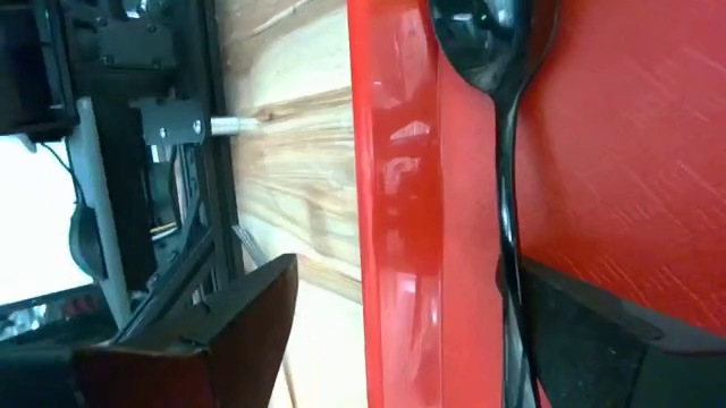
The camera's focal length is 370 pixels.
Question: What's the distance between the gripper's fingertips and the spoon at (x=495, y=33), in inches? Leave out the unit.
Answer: 2.7

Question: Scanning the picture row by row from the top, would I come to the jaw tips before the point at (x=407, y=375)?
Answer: yes

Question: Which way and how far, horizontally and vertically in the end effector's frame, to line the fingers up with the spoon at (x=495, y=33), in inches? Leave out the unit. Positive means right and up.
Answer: 0.9, 2.5

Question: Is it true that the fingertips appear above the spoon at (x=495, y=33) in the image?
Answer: no

